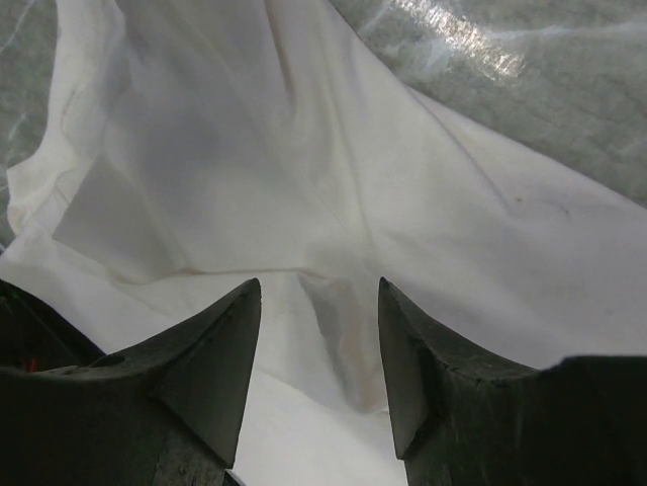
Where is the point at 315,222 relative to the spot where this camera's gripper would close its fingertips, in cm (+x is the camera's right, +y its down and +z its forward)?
(-0.2, -2.7, 3.3)

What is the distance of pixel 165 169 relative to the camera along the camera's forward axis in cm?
20.9

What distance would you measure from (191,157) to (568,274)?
6.96 inches

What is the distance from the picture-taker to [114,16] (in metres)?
0.200

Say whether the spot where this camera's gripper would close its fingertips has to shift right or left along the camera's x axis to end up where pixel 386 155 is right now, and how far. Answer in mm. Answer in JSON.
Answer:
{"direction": "right", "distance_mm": 28}

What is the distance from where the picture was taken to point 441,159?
15.4 centimetres

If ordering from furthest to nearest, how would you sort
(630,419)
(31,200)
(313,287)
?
1. (31,200)
2. (313,287)
3. (630,419)

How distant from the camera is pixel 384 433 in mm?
197

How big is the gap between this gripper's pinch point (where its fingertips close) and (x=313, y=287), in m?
0.036

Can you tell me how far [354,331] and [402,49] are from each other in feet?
0.393

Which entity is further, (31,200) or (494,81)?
(31,200)

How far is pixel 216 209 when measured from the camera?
20.1 cm

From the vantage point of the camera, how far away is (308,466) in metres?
0.223

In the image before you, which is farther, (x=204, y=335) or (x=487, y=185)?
(x=487, y=185)

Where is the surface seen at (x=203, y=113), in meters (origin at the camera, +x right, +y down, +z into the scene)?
(-0.062, -0.061, 0.190)

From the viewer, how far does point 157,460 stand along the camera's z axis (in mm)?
68

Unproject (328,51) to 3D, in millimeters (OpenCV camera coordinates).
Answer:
(-2, -77, 161)

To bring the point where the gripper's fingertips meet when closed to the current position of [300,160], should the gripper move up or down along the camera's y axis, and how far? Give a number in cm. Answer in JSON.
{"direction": "up", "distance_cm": 5.4}

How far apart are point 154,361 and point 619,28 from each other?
6.40 inches

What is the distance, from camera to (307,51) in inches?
6.40

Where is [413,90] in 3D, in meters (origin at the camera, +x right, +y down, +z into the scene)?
(0.032, -0.058, 0.154)

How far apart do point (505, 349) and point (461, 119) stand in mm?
95

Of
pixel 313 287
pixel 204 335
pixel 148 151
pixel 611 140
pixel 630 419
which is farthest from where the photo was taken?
pixel 148 151

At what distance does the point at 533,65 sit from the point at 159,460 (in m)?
0.156

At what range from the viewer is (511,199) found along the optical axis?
14.9cm

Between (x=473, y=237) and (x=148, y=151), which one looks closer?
(x=473, y=237)

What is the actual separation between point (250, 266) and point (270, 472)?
0.427 feet
